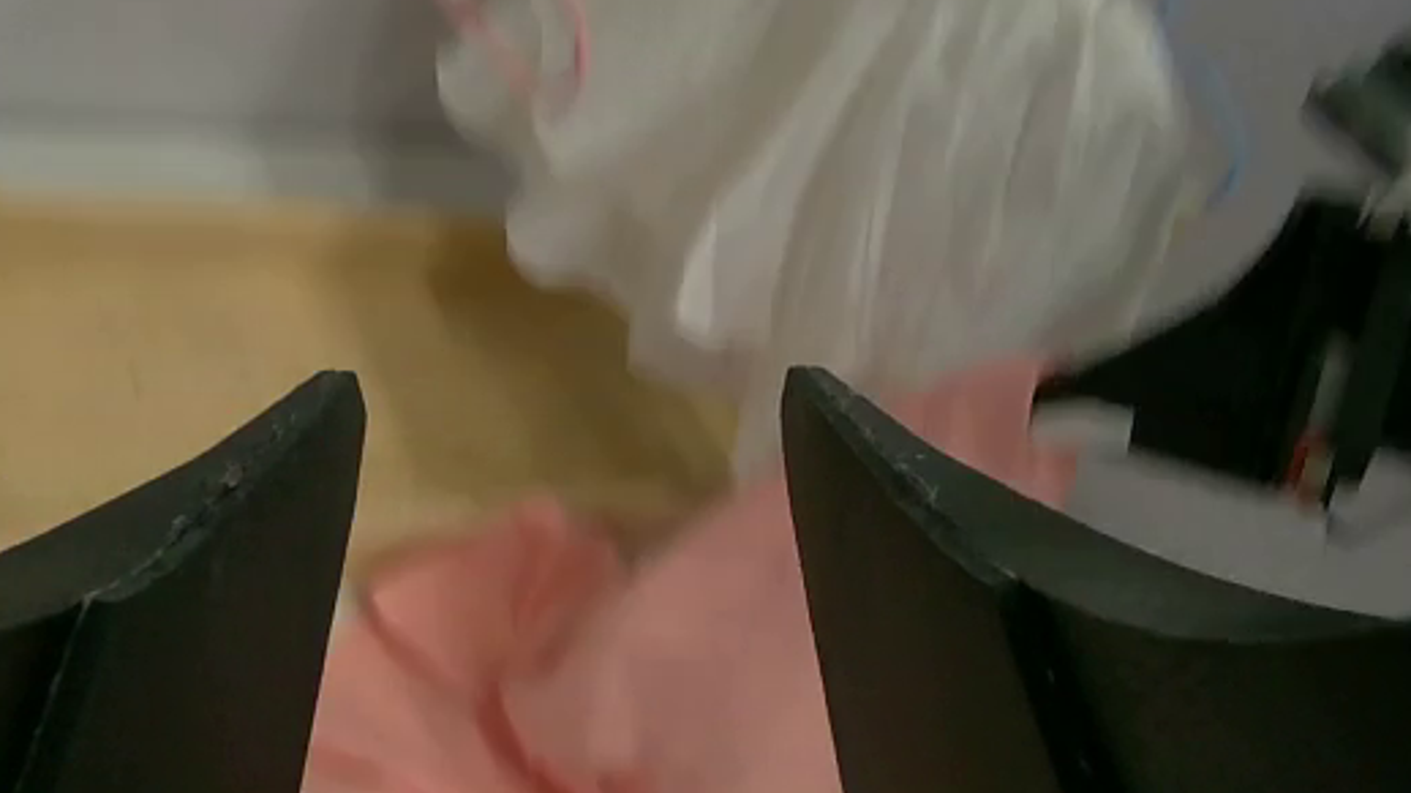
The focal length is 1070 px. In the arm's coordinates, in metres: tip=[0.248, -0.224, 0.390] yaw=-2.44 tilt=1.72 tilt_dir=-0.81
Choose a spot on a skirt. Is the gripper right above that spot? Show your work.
Skirt: at (576, 698)
Where the gripper would land: below the image
Offset right in the image ≈ 0.124 m
Offset up in the image ≈ 0.117 m
Image right, in the arm's axes = (cos(yaw), sin(yaw)) = (cos(-2.44), sin(-2.44)) = (-0.764, -0.645)
Image up, in the arm's axes = (-sin(yaw), cos(yaw)) = (0.645, -0.764)
Move = offset right · image right + offset up · image up = 0.124 · (-0.764, -0.645) + 0.117 · (0.645, -0.764) = (-0.019, -0.169) m
Target = tip + move = (0.248, -0.224) + (-0.019, -0.169) = (0.229, -0.393) m
Length of the move = √((-0.019)² + (-0.169)²) = 0.170 m
Lined up (within 0.02 m)? 0.170 ≥ 0.02, so no
